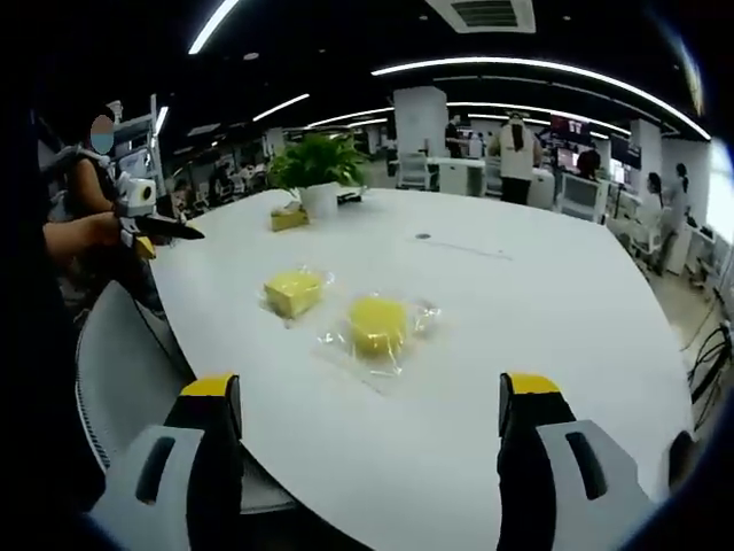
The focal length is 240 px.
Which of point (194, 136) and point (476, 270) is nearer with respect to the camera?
point (476, 270)

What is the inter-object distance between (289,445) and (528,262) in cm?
55.8

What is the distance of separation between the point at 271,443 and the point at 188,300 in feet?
1.40

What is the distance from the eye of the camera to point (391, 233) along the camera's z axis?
670 millimetres

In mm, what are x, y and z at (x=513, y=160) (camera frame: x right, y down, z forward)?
(1517, -1167, 2031)

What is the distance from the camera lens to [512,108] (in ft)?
13.09

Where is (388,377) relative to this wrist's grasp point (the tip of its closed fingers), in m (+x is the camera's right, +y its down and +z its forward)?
(0.012, 0.070, 0.141)

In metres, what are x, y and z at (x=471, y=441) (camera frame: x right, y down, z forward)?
(0.101, 0.167, 0.179)

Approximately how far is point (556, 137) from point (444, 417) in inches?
134.68

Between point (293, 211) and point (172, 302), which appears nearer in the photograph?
point (172, 302)

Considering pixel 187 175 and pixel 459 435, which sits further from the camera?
pixel 187 175

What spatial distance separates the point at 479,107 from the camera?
4.42 meters

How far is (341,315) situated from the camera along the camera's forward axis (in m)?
0.38

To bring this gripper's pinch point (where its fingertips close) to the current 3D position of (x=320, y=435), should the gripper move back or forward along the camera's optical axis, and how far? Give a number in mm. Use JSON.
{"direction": "forward", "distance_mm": 77}

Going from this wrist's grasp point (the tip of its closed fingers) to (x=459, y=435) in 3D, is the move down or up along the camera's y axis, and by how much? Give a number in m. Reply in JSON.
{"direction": "down", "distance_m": 0.108}

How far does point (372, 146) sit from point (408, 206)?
4.97 metres

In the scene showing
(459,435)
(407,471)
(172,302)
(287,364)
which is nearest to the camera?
(407,471)

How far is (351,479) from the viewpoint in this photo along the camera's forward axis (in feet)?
0.53

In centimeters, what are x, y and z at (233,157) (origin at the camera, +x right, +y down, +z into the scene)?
(-316.8, -264.9, 459.0)

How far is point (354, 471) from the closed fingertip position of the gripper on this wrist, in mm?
138

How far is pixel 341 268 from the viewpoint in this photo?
0.52m

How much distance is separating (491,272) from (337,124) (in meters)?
5.79

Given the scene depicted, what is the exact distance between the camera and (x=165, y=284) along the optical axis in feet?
1.77

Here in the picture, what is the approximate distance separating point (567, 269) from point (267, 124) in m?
6.11

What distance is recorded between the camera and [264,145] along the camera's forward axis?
187.33 inches

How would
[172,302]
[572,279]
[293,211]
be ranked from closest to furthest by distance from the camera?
[572,279] → [172,302] → [293,211]

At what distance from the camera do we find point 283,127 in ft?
15.76
